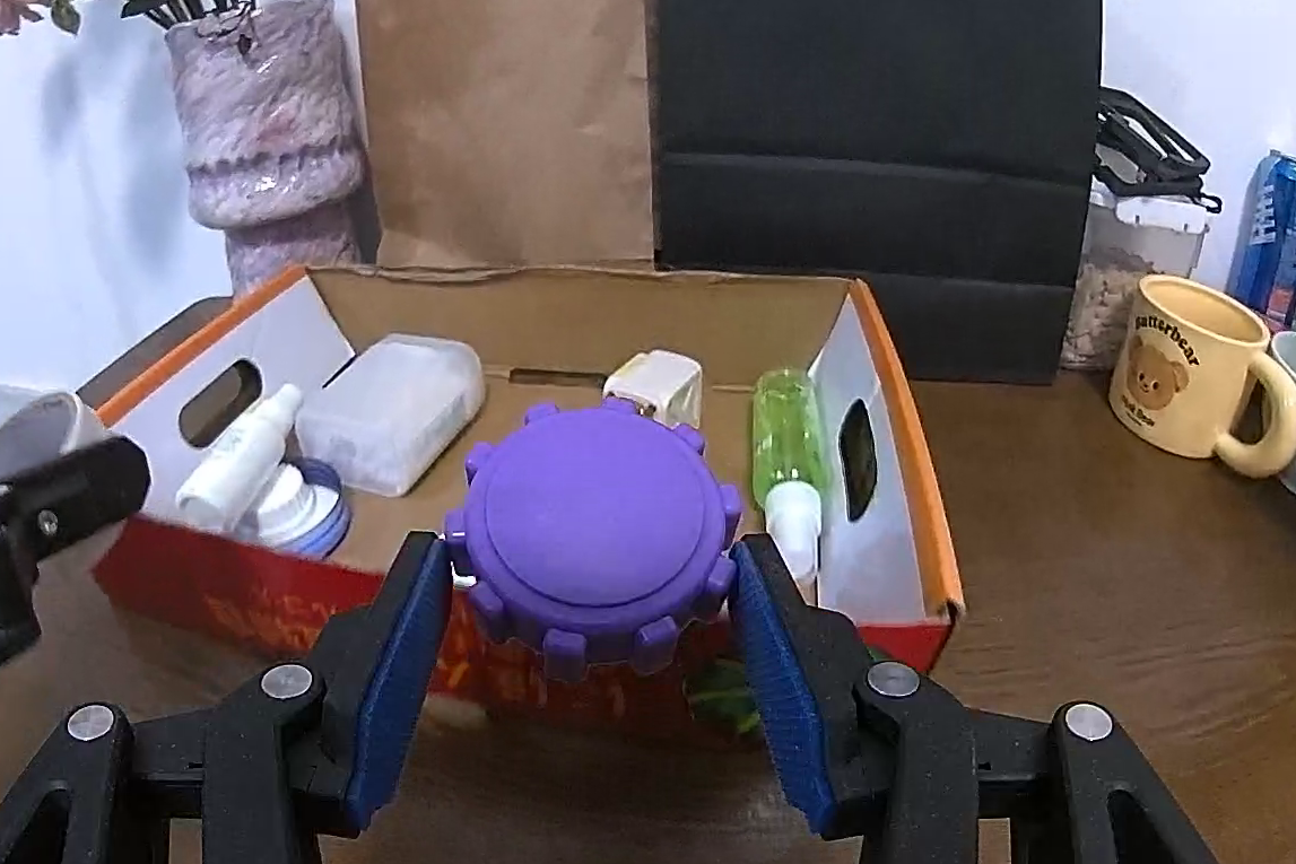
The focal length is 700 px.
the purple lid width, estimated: 2 in
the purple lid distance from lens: 4 in
